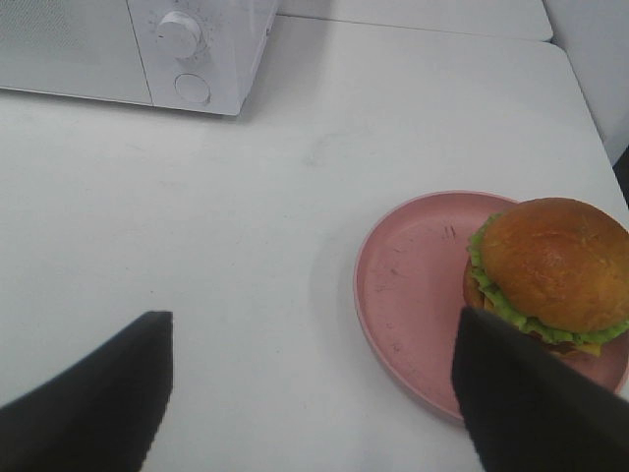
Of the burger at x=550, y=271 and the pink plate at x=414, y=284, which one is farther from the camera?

The pink plate, I'd say.

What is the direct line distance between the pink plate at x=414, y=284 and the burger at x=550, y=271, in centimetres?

Straight line: 11.6 cm.

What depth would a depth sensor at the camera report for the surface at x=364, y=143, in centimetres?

52.6 cm or so.

